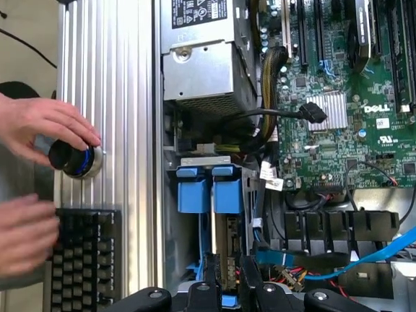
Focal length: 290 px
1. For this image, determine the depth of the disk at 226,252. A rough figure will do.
24 centimetres
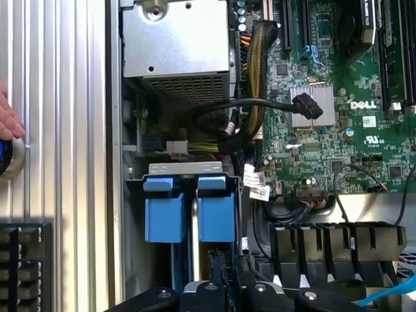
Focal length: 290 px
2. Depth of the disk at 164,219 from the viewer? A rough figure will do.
17 centimetres
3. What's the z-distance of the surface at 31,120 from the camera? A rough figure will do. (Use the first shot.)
39 centimetres
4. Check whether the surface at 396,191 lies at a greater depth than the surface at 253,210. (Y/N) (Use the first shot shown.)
Y
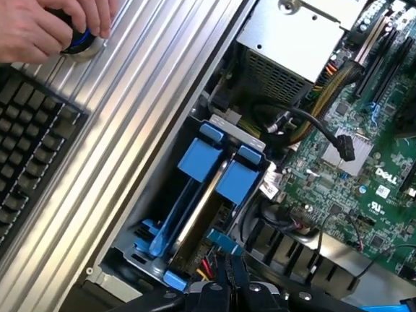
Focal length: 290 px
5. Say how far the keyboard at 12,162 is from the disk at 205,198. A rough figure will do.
28 centimetres
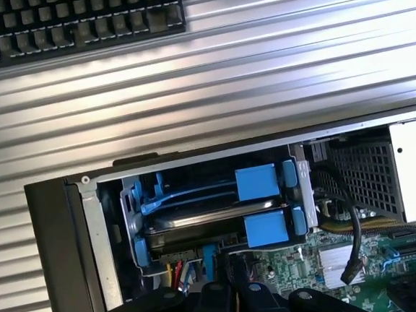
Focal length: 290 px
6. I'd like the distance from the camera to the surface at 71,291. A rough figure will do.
17 centimetres
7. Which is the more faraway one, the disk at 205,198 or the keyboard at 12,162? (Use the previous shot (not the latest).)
the keyboard
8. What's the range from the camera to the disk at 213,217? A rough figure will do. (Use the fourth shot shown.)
19 centimetres
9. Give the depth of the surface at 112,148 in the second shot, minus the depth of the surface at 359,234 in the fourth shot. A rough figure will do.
-7 centimetres
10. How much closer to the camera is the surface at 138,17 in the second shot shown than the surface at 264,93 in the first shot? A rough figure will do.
12 centimetres
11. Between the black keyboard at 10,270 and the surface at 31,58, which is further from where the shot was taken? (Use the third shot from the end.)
the surface at 31,58
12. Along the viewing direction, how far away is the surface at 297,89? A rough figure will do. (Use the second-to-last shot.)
22 centimetres
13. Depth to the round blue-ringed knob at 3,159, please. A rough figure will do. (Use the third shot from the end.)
32 centimetres
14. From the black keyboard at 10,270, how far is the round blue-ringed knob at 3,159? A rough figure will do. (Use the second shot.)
12 centimetres
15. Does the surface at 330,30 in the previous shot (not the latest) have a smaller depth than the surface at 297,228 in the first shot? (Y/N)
Y
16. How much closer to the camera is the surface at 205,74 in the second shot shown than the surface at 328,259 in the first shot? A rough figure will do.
6 centimetres
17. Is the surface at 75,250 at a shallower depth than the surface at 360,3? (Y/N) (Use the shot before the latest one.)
N
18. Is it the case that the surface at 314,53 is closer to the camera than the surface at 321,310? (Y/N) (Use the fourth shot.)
N
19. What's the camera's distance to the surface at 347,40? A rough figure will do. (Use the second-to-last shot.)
34 centimetres
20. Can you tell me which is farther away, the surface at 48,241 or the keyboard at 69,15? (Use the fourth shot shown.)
the keyboard at 69,15
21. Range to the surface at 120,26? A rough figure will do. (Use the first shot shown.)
48 centimetres
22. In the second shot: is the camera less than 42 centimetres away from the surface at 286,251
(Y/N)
Y
